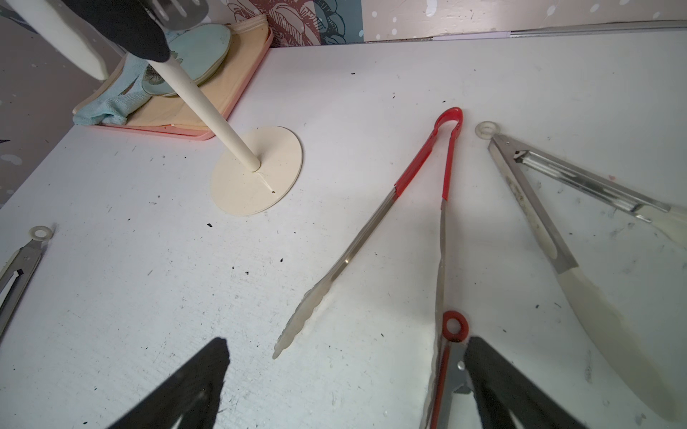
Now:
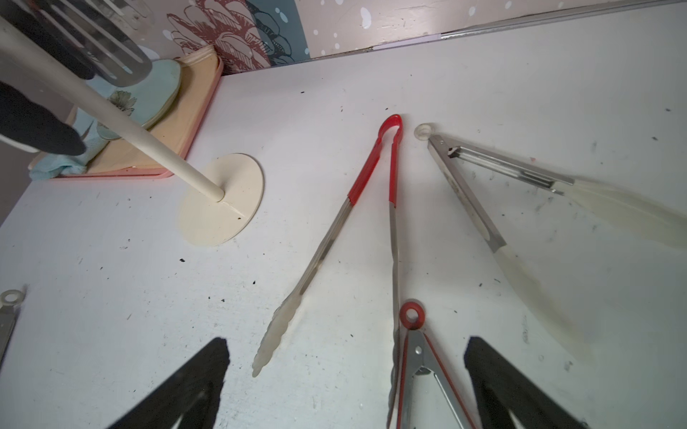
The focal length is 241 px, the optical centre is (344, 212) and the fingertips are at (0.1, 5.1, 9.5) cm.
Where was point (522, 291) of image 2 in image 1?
[591, 323]
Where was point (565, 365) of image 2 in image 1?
[636, 417]
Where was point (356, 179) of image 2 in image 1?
[405, 170]
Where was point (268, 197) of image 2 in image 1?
[305, 175]
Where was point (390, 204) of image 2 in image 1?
[443, 202]
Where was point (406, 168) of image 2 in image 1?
[461, 167]
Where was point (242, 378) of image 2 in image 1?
[258, 357]
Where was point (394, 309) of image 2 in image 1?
[436, 315]
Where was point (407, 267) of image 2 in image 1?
[452, 272]
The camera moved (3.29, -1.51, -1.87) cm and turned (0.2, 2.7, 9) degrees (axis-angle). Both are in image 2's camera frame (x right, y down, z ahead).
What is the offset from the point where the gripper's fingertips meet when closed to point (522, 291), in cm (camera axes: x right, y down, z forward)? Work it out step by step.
Same point in image 1: (591, 323)
Lens distortion: small
Without the rotation = (591, 323) rotated by (-0.2, -2.7, -9) degrees = (583, 281)
Disparity in x = 583 - 522 = 61 px
Pixels from centre = 583 - 344 = 239 px
Depth = (focal length * move right - pixels from centre * move ahead) / disparity = (241 * 3.29 - 239 * (-1.87)) / 61 = (792.89 - (-446.93)) / 61 = 1239.82 / 61 = 20.3 cm
Right of the camera ≈ 15.0 cm
Down from the camera ≈ 6.3 cm
From the fingertips = (right, down, depth) - fingertips = (15.0, 6.3, 20.3) - (0.1, 5.1, 9.5) = (14.9, 1.2, 10.8) cm
Is that point where the fingertips would close? no
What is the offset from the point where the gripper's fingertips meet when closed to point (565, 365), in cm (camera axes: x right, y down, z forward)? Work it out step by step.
Same point in image 1: (636, 417)
Lens distortion: small
Without the rotation = (636, 417) rotated by (-0.2, -2.7, -9) degrees = (636, 362)
Disparity in x = 636 - 565 = 71 px
Pixels from centre = 636 - 344 = 292 px
Depth = (focal length * move right - pixels from centre * move ahead) / disparity = (241 * 3.29 - 292 * (-1.87)) / 71 = (792.89 - (-546.04)) / 71 = 1338.93 / 71 = 18.9 cm
Right of the camera ≈ 17.4 cm
Down from the camera ≈ 11.3 cm
From the fingertips = (right, down, depth) - fingertips = (17.4, 11.3, 18.9) - (0.1, 5.1, 9.5) = (17.3, 6.2, 9.4) cm
Is that point where the fingertips would close? no
